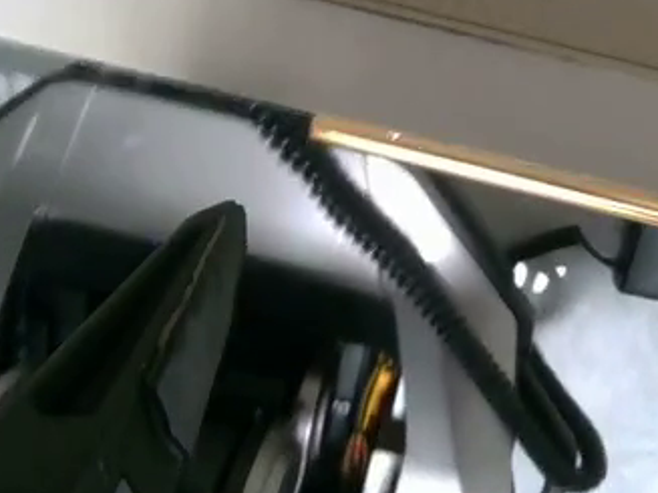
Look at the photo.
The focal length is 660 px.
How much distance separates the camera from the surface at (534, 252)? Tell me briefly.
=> About 69.9 centimeters.
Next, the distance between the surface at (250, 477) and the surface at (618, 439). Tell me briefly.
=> Roughly 56.6 centimeters in a straight line.
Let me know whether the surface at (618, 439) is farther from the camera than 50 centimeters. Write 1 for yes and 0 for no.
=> 1
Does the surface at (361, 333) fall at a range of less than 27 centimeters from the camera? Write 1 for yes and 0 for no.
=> 0
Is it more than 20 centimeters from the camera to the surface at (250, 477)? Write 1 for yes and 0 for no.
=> 1
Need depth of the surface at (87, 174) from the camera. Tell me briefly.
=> 50.5 centimeters from the camera.
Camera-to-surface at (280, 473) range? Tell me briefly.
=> It's roughly 42.6 centimeters from the lens.
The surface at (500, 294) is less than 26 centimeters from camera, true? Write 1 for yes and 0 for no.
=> 0
